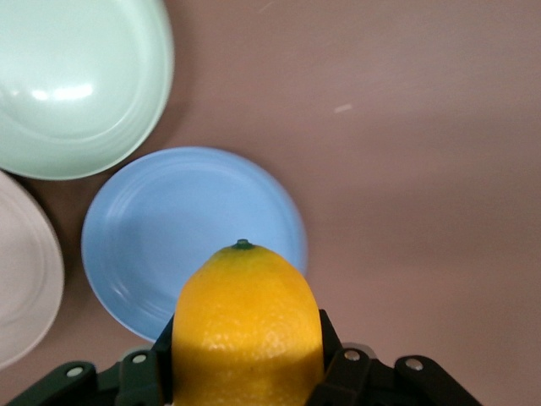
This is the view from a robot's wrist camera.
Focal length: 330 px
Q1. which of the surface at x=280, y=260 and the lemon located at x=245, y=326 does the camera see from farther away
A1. The surface at x=280, y=260 is deeper.

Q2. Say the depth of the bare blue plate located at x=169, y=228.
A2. 30.1 centimeters or so.

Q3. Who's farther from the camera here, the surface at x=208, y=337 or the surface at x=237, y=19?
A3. Looks like the surface at x=237, y=19.

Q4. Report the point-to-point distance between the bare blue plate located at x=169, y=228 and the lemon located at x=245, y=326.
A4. Around 21.0 centimeters, point to point.

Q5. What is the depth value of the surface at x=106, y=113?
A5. 27.3 centimeters from the camera.

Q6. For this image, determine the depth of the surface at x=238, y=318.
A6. Looks like 11.1 centimeters.

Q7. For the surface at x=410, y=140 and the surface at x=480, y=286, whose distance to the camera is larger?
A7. The surface at x=480, y=286 is more distant.

